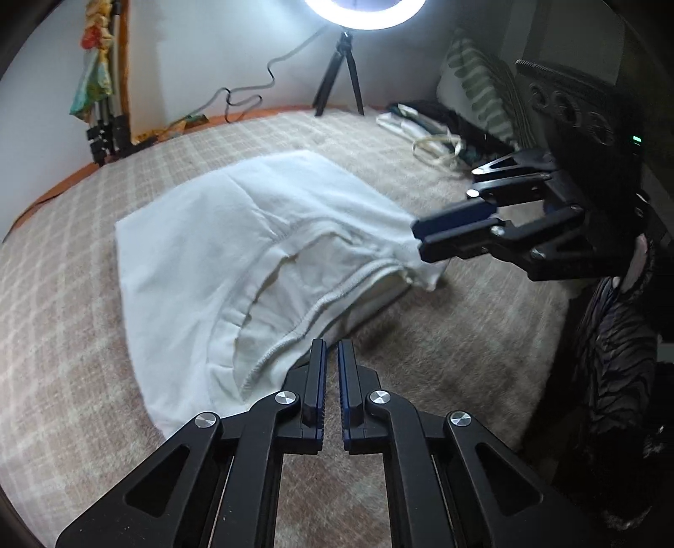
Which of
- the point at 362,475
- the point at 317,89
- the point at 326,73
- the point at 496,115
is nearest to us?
the point at 362,475

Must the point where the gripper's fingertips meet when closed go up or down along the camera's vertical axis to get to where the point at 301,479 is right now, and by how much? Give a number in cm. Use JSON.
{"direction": "down", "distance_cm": 6.6}

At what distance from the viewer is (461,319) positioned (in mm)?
184

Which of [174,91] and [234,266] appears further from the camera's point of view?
[174,91]

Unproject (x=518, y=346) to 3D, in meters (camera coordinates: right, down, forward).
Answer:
(0.160, 0.057, 0.173)

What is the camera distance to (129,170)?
256mm

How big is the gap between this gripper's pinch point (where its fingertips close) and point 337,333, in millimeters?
20

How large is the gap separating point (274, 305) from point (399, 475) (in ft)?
0.38

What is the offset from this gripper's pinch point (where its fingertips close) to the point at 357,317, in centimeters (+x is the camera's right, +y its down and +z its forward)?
(1.6, -1.1, 2.7)

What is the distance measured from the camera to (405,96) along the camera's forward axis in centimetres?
67.5

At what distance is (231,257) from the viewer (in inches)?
6.15

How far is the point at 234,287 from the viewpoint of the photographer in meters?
0.15

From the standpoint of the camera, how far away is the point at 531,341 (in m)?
0.18

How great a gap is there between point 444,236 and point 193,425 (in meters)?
0.16

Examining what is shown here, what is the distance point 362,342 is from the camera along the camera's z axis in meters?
0.16

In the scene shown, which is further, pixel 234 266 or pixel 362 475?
pixel 234 266

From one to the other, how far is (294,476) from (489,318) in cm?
18.8

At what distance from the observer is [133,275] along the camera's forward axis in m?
0.14

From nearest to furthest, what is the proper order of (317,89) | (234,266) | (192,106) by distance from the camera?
(234,266) → (192,106) → (317,89)

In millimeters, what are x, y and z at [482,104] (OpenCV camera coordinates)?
(509, -590, 610)

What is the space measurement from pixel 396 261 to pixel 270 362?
0.10 m

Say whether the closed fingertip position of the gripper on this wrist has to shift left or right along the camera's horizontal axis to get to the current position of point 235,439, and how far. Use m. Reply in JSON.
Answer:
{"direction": "left", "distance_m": 0.028}

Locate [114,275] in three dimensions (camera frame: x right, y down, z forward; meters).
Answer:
(-0.181, -0.004, 0.159)

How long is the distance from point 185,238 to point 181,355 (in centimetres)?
8.3

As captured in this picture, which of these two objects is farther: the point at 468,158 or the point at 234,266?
the point at 468,158

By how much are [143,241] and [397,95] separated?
83.0cm

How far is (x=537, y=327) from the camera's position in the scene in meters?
0.19
